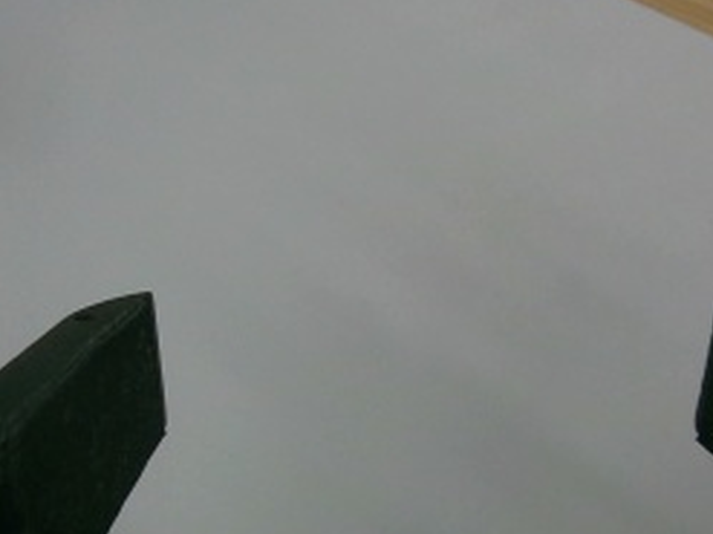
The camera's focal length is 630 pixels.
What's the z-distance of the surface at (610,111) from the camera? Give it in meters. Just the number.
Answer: 0.282
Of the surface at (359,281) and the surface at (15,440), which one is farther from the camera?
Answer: surface at (359,281)
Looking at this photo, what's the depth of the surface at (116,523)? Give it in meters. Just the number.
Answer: 0.174
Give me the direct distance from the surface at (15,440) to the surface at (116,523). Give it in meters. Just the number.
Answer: 0.129
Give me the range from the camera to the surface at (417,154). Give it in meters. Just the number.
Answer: 0.261
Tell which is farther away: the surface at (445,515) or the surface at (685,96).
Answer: surface at (685,96)
